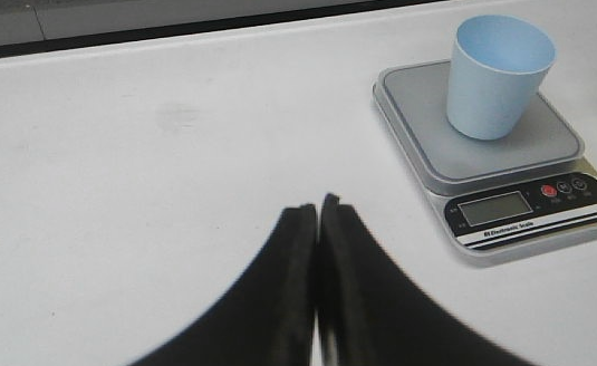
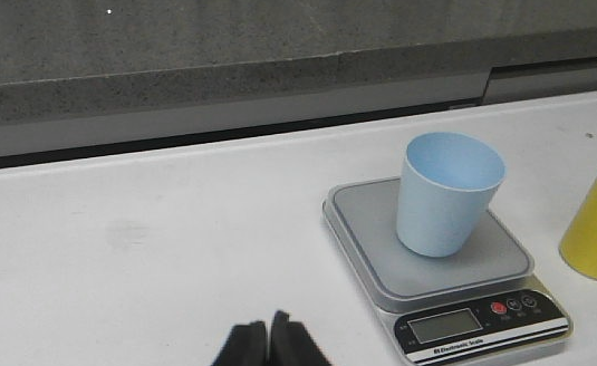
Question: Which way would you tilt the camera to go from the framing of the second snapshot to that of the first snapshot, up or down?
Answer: Down

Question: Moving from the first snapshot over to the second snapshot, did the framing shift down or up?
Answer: Up

